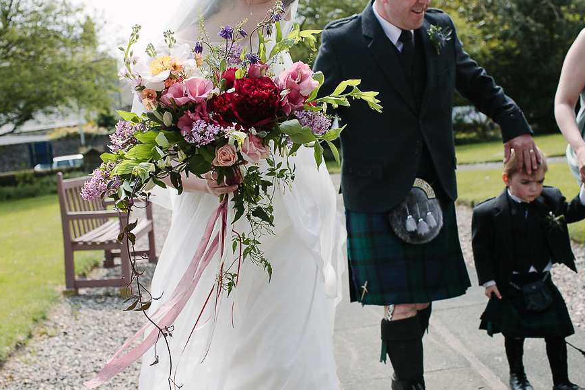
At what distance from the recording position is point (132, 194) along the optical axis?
224 centimetres

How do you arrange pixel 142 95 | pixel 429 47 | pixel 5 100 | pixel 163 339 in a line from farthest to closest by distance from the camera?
pixel 5 100 > pixel 429 47 > pixel 163 339 > pixel 142 95

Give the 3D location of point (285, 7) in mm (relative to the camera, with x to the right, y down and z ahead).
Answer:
(-36, -913, 2939)

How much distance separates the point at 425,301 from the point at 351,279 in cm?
45

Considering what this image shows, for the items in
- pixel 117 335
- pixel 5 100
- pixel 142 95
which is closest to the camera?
pixel 142 95

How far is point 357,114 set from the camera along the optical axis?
10.9 feet

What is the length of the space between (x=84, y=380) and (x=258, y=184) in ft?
8.93

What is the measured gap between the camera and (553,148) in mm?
17482

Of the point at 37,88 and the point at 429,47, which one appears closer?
the point at 429,47

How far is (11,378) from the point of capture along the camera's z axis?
14.5ft

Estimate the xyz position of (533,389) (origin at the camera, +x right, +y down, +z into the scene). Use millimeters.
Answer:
(1427, 1151, 3622)

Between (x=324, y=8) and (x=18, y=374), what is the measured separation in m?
26.6

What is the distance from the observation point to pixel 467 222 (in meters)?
9.03

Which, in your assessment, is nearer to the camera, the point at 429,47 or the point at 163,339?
the point at 163,339

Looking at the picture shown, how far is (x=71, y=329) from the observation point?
5.59 m

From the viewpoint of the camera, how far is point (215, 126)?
2.21 m

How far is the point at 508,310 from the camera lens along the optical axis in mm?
3506

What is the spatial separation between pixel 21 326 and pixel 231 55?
410 centimetres

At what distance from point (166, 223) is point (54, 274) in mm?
5036

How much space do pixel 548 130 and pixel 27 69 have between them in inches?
877

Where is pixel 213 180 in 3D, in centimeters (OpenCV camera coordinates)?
(-32, -6, 243)

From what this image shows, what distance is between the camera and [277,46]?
7.94ft
